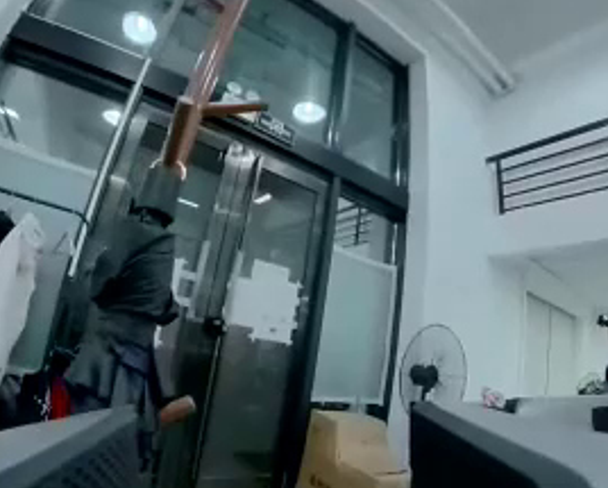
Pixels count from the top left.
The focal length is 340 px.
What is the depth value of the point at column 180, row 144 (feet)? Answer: 1.1 ft
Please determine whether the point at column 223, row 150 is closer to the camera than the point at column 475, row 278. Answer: yes
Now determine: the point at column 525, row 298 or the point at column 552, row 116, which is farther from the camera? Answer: the point at column 525, row 298
